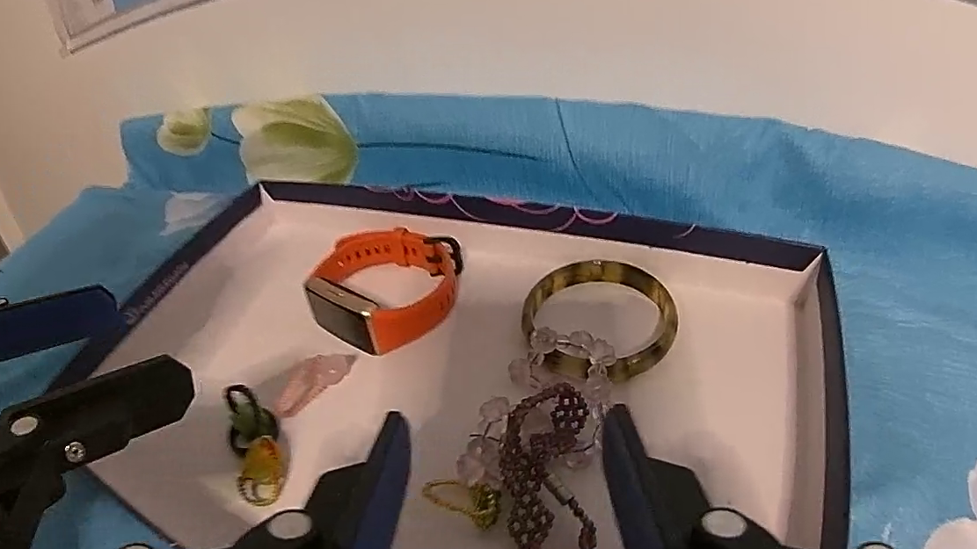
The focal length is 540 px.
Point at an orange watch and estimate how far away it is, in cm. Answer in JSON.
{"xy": [351, 315], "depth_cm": 20.6}
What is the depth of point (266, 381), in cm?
21.1
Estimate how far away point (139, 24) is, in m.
0.372
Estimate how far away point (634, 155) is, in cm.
27.2
